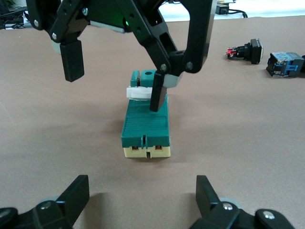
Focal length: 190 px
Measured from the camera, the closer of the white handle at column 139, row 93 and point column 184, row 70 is point column 184, row 70.
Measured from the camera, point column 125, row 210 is 13.9 cm away.
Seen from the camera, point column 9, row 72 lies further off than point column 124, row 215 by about 22.0 cm.
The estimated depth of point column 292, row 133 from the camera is 19.8 cm.
